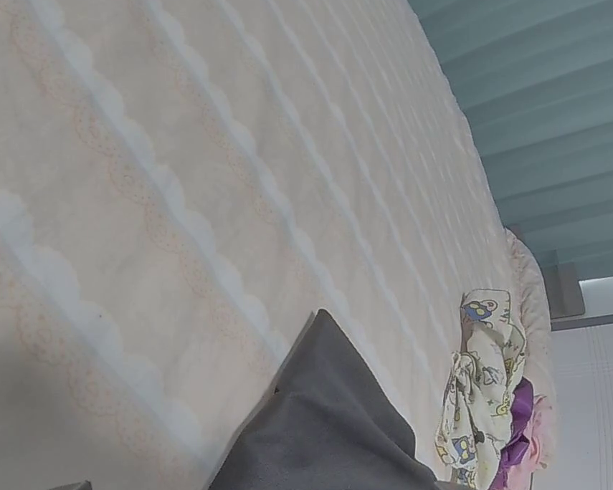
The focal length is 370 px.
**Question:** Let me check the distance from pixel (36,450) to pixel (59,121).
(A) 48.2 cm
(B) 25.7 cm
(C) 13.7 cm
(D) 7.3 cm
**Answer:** (C) 13.7 cm

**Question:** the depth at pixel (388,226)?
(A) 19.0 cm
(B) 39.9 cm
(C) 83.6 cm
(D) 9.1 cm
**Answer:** (B) 39.9 cm

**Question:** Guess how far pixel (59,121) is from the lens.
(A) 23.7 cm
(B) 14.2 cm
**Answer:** (B) 14.2 cm

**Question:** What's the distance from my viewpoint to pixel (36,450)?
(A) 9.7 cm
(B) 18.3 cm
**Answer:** (A) 9.7 cm

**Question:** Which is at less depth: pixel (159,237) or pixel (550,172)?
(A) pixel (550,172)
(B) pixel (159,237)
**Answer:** (B) pixel (159,237)

